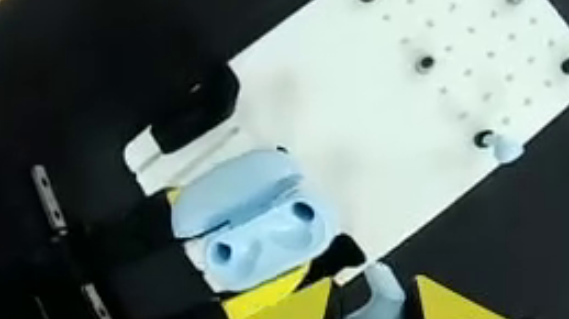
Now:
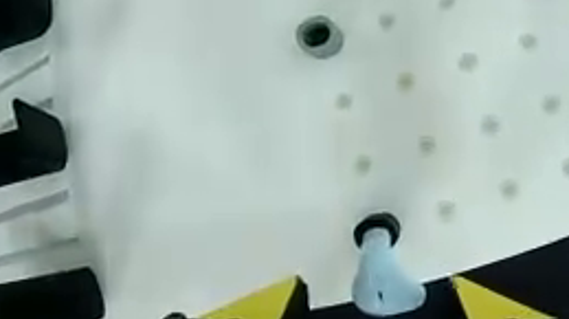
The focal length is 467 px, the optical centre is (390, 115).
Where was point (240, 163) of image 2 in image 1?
[406, 136]
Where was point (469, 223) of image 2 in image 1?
[517, 122]
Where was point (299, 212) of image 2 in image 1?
[444, 147]
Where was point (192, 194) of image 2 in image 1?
[384, 163]
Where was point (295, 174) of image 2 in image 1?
[435, 130]
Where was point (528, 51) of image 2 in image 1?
[513, 41]
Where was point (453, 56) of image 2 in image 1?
[484, 53]
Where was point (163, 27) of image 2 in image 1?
[329, 84]
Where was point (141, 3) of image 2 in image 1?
[305, 75]
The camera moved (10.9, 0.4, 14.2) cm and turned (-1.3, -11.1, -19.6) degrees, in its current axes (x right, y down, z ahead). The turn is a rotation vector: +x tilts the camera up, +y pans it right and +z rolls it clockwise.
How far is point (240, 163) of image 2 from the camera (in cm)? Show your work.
Match in image 1: (406, 136)
Lens distortion: too large to triangulate
Estimated depth ≈ 14.4 cm
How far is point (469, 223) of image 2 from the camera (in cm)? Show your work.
Match in image 1: (517, 122)
Lens distortion: small
Corrected for the turn = (517, 122) rotated by (1.3, 11.1, 19.6) degrees = (610, 173)
Disparity in x = 610 - 469 = 141 px
Pixels from centre = 610 - 390 = 220 px
Depth = (focal length * move right - pixels from centre * move ahead) / disparity = (467 * 10.9 - 220 * 14.2) / 141 = (5090.3 - 3124) / 141 = 1966.3 / 141 = 13.9 cm
